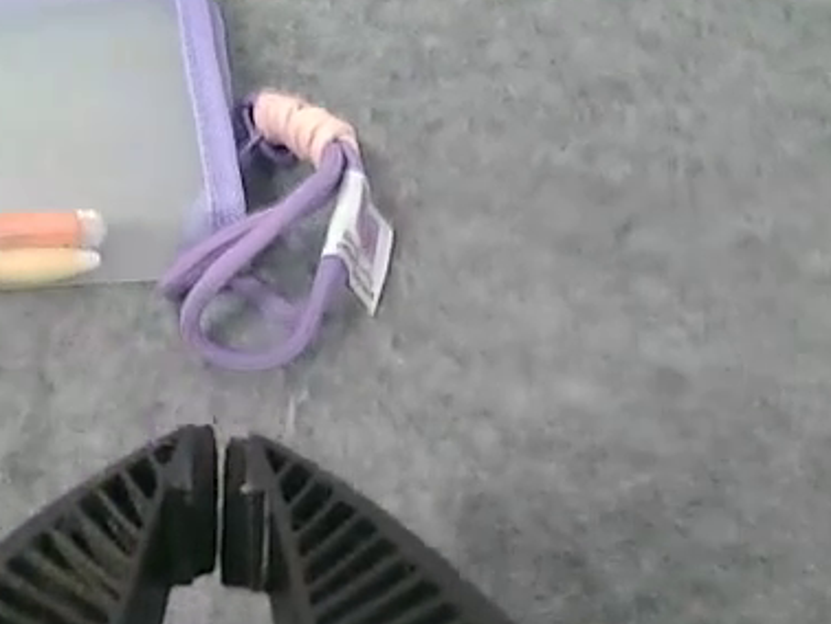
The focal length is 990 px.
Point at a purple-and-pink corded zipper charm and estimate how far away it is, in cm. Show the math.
Position in the image: (286, 128)
Edge pixels: (235, 369), (348, 124)
Span in the image = √((348 − 235)² + (369 − 124)²) = 270 px
Physical span ≈ 8.0 cm
Distance = focal length × physical span ÷ span in the image = 990 × 8.0 ÷ 270 = 29.3 cm
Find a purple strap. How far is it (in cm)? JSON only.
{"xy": [207, 271], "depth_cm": 26.8}
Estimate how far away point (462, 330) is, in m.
0.283
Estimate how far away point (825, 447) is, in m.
0.266
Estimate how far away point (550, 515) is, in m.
0.253
